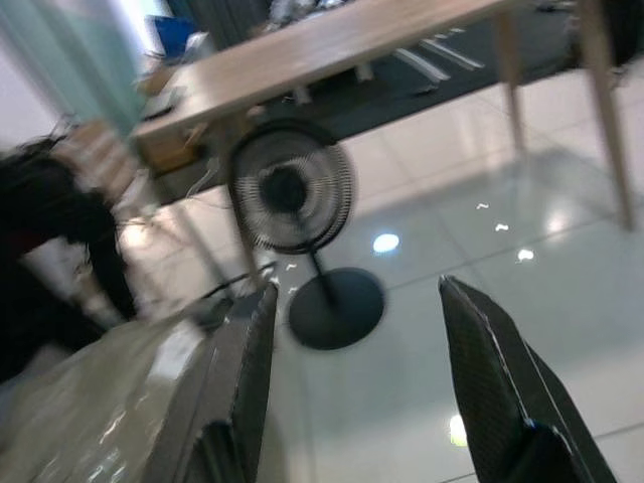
farther object (point (73, 144) | point (229, 377)) - Point (73, 144).
point (138, 460) depth from viewpoint - 615 mm.
point (427, 27) camera depth - 725 mm.
point (108, 270) depth - 1022 mm.
point (230, 385) distance to camera - 70 mm.
